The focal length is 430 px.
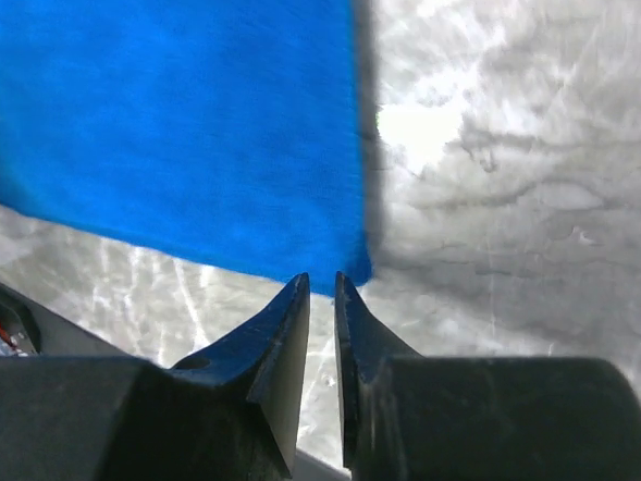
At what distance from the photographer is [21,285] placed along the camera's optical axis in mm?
403

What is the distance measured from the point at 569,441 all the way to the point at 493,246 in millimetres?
108

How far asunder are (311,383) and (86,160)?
0.17 metres

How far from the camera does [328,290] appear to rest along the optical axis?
0.585 ft

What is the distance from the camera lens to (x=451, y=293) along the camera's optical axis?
0.15 meters

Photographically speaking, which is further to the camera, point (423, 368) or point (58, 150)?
point (58, 150)

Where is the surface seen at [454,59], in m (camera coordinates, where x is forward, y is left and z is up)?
(0.112, -0.036, 0.049)

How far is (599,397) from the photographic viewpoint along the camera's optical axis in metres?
0.03

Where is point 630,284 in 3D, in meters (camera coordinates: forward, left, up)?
(0.114, -0.085, -0.012)

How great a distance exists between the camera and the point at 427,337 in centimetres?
16.3

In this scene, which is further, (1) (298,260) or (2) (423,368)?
(1) (298,260)

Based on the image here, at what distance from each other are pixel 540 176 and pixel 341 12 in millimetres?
73

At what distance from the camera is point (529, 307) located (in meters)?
0.13

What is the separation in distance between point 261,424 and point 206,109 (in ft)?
0.43

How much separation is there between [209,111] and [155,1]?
0.04 metres

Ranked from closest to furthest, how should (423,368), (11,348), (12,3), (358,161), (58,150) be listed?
(423,368), (358,161), (12,3), (58,150), (11,348)

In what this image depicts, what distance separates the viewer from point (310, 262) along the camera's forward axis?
0.17 metres

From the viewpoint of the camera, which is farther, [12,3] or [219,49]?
[12,3]

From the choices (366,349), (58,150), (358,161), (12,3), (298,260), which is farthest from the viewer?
(58,150)

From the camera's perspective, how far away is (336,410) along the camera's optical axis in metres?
0.22

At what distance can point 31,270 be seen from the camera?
370 millimetres

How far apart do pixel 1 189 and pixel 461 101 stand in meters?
0.34

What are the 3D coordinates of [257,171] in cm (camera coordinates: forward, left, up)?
(16.6, 2.4, 2.7)
